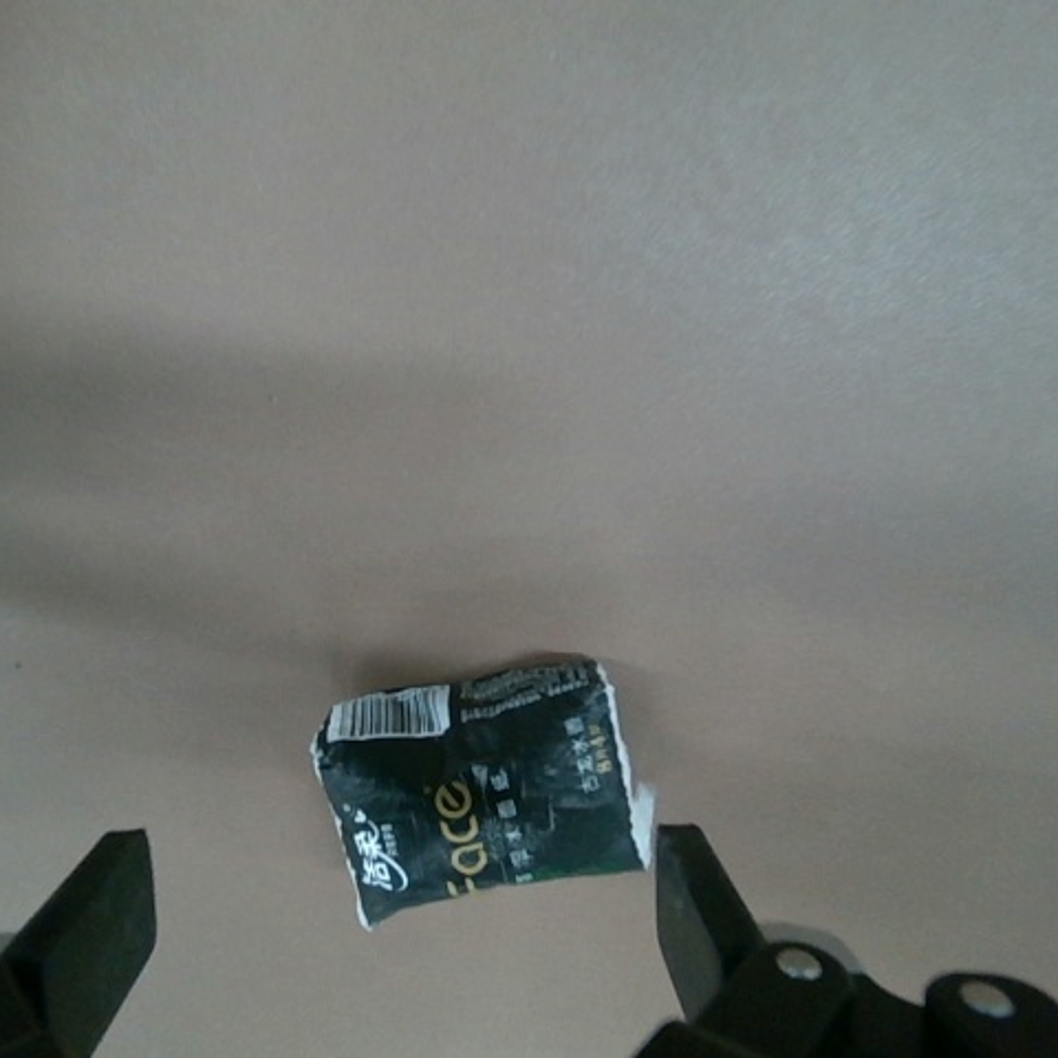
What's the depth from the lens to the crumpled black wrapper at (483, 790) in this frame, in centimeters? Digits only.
19.3
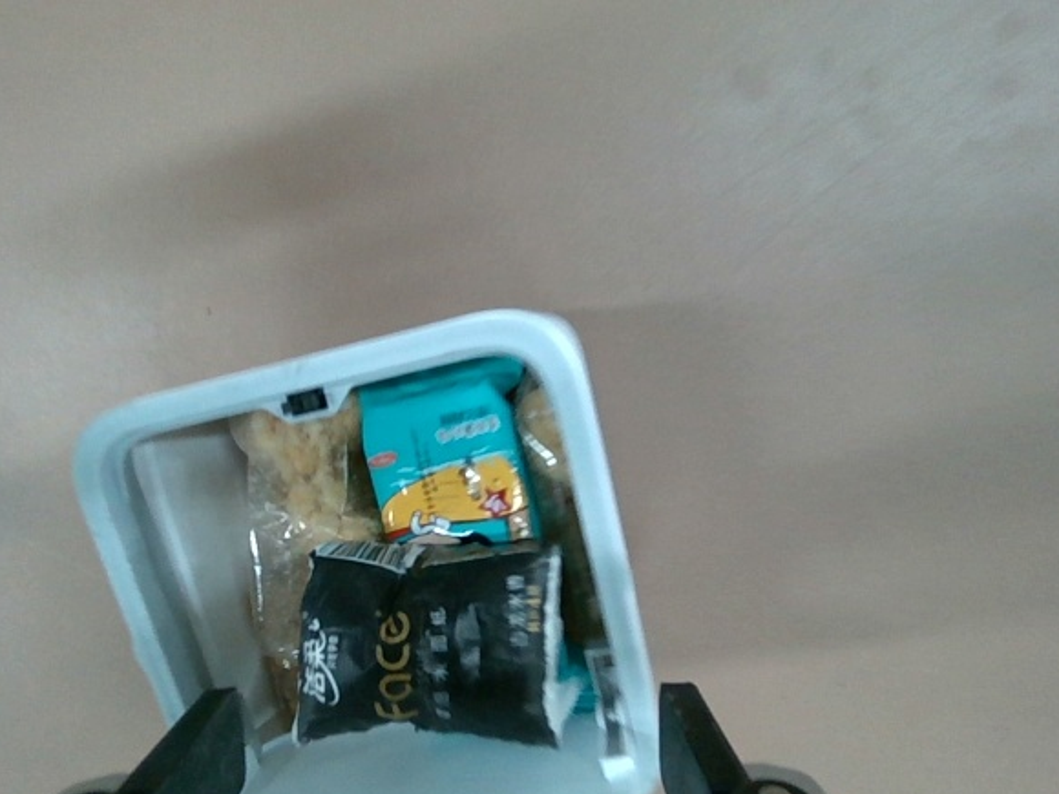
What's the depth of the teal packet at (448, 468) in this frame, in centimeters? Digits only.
21.0
